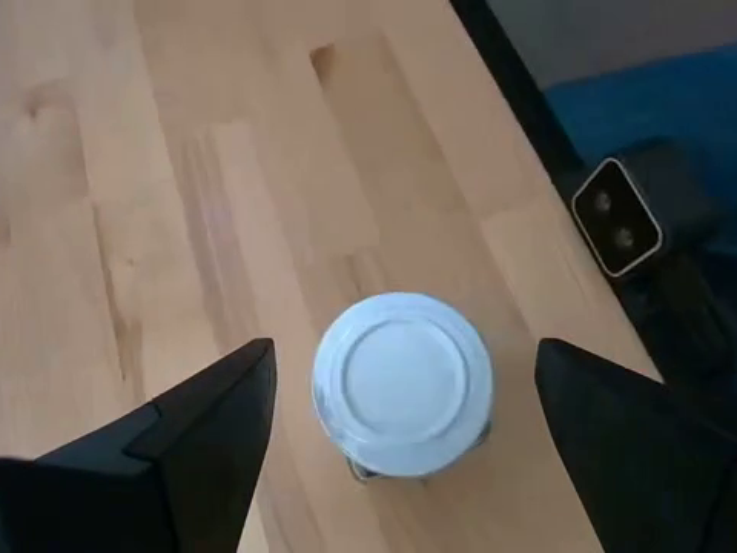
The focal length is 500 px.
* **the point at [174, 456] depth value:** 6.1 centimetres
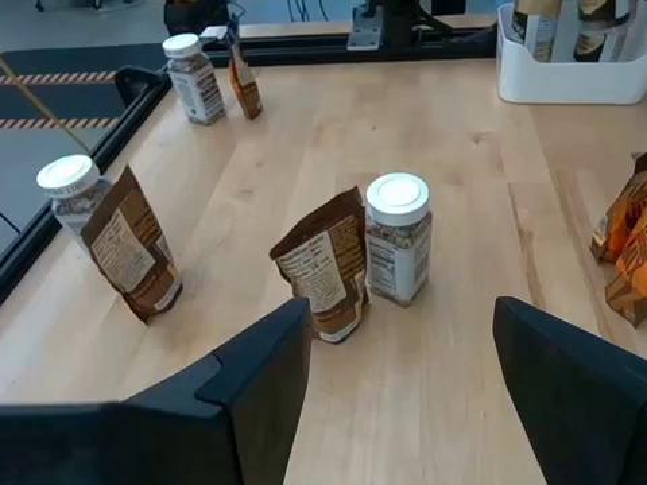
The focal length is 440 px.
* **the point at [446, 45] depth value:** 65.4 centimetres
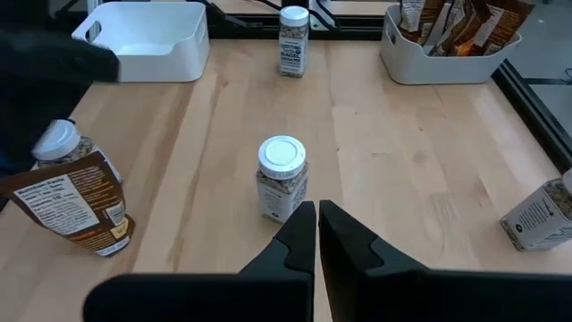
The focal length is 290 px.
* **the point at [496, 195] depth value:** 36.7 centimetres
